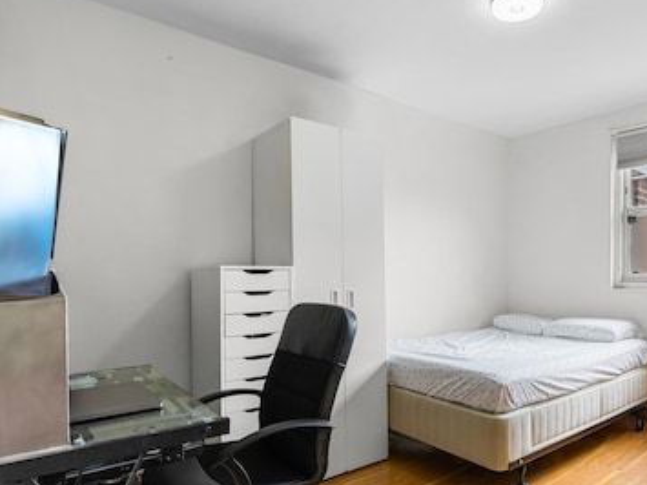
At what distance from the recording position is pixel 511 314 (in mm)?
4179

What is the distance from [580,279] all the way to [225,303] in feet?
10.0

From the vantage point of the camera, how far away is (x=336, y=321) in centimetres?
177

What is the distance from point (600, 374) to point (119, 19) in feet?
11.3

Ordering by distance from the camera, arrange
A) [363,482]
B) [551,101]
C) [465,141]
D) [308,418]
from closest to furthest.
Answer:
[308,418]
[363,482]
[551,101]
[465,141]

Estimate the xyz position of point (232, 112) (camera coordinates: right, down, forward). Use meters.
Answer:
(-0.51, -0.77, 3.06)

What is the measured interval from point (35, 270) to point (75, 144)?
61.9 inches

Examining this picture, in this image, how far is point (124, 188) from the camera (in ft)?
9.02

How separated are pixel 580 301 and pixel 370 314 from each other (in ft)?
7.07

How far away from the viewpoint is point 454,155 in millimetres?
4159

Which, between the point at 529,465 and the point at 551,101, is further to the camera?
the point at 551,101

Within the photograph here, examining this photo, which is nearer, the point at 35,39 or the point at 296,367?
the point at 296,367

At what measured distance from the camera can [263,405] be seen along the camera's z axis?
2.01m

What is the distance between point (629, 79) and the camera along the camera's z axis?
3050mm

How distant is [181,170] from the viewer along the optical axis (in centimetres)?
290

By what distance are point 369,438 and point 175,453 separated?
72.6 inches

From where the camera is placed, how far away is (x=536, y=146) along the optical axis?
14.1 feet

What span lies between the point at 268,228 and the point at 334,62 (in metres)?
1.19

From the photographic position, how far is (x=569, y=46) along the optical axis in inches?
106

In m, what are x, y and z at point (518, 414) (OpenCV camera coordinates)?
(1.03, 0.90, 2.26)

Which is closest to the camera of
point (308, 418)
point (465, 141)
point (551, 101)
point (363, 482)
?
point (308, 418)

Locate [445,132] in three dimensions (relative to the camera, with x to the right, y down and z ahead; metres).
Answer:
(1.12, -0.97, 4.12)

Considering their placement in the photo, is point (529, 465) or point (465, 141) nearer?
point (529, 465)
